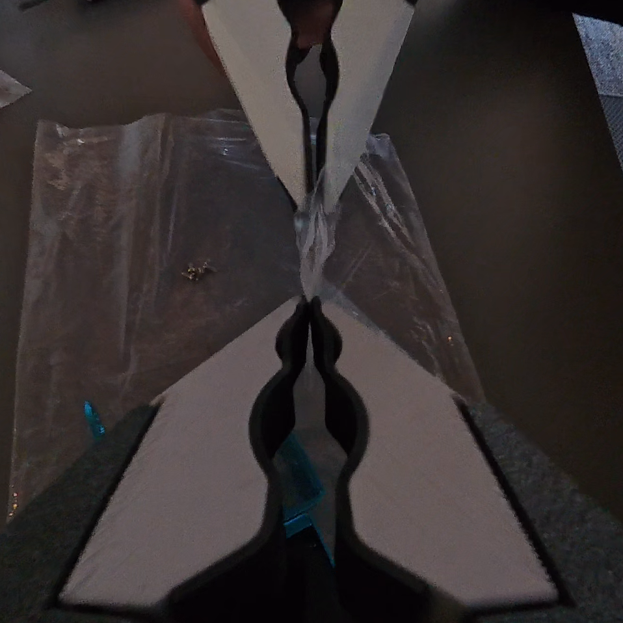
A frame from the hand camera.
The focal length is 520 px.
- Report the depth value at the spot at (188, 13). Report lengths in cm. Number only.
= 20.5
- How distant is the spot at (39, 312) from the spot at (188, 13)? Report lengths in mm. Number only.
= 126
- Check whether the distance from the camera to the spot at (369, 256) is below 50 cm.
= Yes
